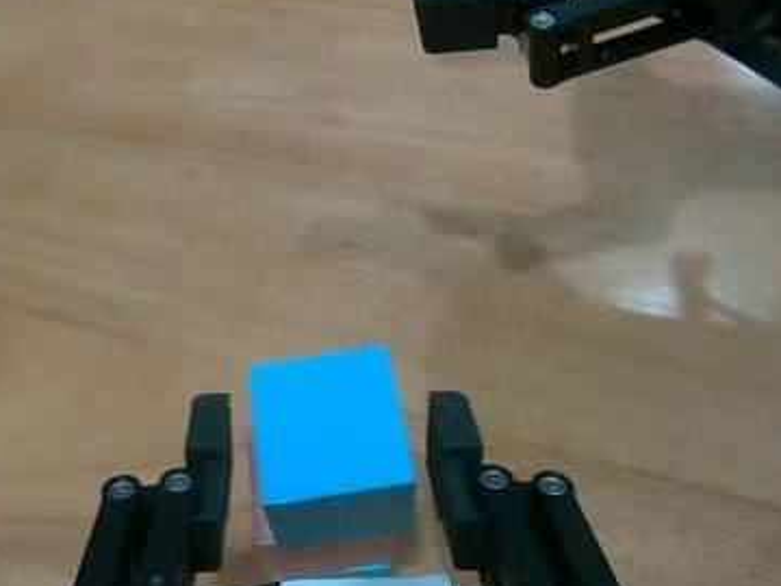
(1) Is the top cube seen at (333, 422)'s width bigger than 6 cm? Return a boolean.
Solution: False
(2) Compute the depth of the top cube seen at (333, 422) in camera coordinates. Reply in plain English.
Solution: In camera coordinates, the top cube seen at (333, 422) has a depth of 16.8 cm.
